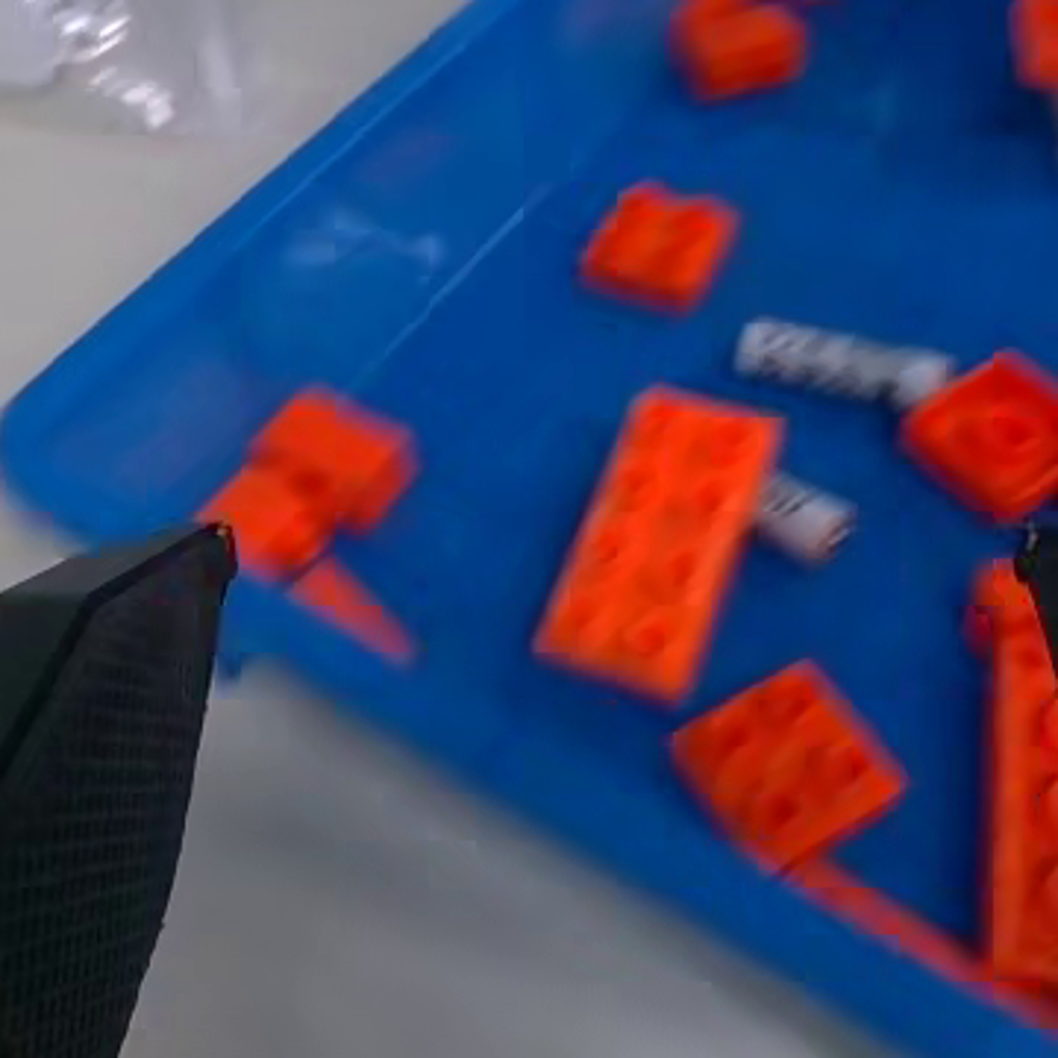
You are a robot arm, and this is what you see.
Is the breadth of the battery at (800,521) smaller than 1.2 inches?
Yes.

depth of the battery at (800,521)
~230 millimeters.

